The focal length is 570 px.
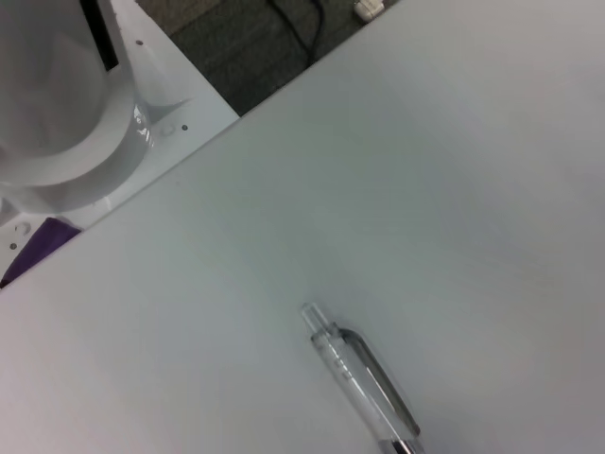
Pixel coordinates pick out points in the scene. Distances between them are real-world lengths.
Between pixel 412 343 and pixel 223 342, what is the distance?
0.225 feet

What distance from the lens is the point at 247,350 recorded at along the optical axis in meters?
0.202

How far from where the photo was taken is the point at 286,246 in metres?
0.214

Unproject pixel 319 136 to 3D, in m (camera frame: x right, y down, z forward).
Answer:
(0.004, -0.037, 0.229)

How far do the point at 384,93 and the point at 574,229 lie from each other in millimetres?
94

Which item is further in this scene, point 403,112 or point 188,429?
point 403,112

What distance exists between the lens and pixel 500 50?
0.251 metres

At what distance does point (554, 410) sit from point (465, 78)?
13.6cm

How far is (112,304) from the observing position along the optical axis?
0.201 m

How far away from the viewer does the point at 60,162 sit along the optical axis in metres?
0.613

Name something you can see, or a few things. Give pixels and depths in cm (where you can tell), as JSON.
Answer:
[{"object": "desk", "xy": [454, 189], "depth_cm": 22.9}, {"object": "clear pen", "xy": [364, 383]}]

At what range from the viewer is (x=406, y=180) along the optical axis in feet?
0.748

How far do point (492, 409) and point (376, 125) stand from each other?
116mm

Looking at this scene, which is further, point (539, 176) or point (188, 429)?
point (539, 176)

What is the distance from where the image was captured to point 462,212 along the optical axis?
22.7 centimetres

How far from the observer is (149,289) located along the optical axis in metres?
0.204

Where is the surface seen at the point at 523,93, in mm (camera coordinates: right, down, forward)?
(91, -58, 246)
